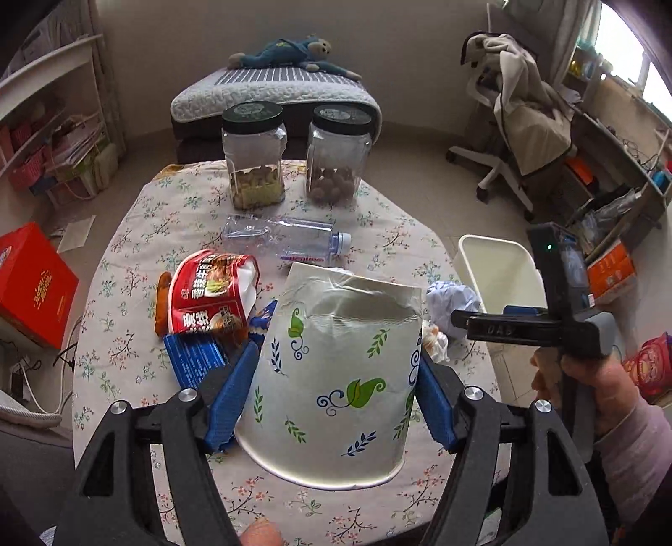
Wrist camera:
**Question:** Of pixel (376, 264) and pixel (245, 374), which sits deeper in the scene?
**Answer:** pixel (376, 264)

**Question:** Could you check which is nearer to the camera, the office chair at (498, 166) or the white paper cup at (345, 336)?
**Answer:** the white paper cup

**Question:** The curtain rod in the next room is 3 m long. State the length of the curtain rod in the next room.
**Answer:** The curtain rod in the next room is 3 m long.

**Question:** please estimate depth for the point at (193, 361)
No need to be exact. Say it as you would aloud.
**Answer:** twenty-three centimetres

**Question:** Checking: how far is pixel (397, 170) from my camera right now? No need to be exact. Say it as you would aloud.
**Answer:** one hundred three centimetres

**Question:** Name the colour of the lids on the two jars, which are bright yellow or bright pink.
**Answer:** Neither; the lids are black

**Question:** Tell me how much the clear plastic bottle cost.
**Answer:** Can't tell its price

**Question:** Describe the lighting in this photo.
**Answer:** Daylight comes from a bright window at the upper right, leaving the rest of the room softly lit.

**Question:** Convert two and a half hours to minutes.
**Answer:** 150 minutes

